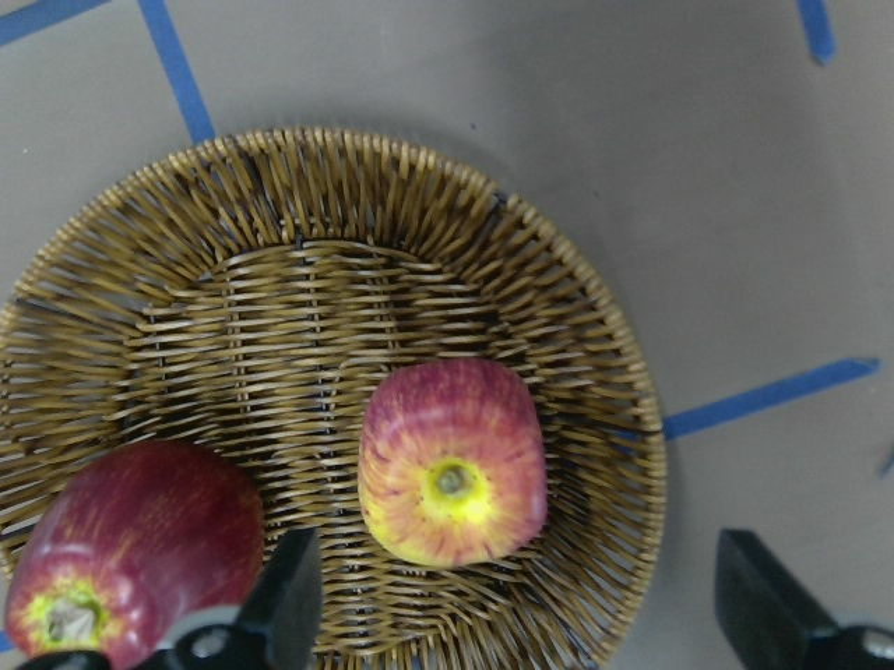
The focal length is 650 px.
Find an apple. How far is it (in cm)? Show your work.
Position in the image: (451, 475)
Opposite edges: (443, 360), (457, 565)
Size in pixels = sqrt((457 - 443)^2 + (565 - 360)^2) = 205 px
Real size: about 7.0 cm
Distance = focal length * real size / size in pixels = 650 * 7.0 / 205 = 22.2 cm
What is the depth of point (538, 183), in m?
0.264
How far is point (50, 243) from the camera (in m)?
0.236
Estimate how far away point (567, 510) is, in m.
0.274
